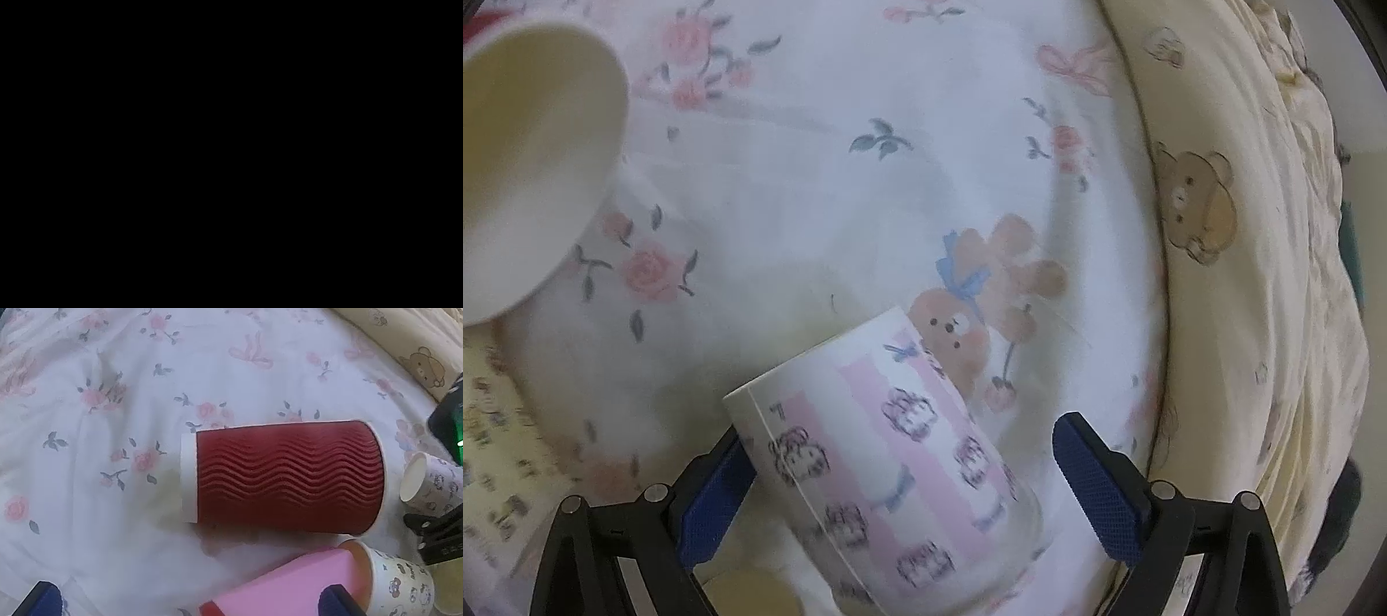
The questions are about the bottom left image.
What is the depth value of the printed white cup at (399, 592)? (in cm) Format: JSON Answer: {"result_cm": 15.0}
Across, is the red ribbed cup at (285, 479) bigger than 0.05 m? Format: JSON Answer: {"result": true}
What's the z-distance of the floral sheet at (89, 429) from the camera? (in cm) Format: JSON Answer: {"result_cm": 23.8}
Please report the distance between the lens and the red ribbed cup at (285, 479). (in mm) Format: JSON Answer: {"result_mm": 168}
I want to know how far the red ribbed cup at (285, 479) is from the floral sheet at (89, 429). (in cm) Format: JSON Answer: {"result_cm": 16.1}
